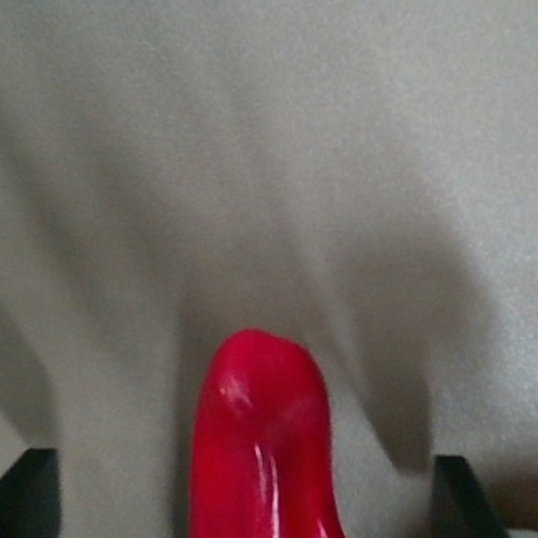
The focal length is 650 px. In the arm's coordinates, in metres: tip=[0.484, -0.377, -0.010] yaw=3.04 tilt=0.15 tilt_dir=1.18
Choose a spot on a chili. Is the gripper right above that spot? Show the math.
Chili: pixel (268, 510)
Where the gripper would land: (247, 492)
Gap right in the image ≈ 0.008 m
Gap up in the image ≈ 0.015 m, after correcting for the viewing angle (in raw pixels, the point is below the landing spot)
Image right, in the arm's axes = (cos(yaw), sin(yaw)) = (cos(3.04), sin(3.04)) = (-0.995, 0.101)
Image up, in the arm's axes = (-sin(yaw), cos(yaw)) = (-0.101, -0.995)
Move = gap right × image right + gap up × image up = 0.008 × (-0.995, 0.101) + 0.015 × (-0.101, -0.995) = (-0.009, -0.014) m
New position = tip + move = (0.484, -0.377) + (-0.009, -0.014) = (0.475, -0.391) m
Length of the move = √((-0.009)² + (-0.014)²) = 0.017 m
Lined up (within 0.02 m)? 0.017 < 0.02, so yes
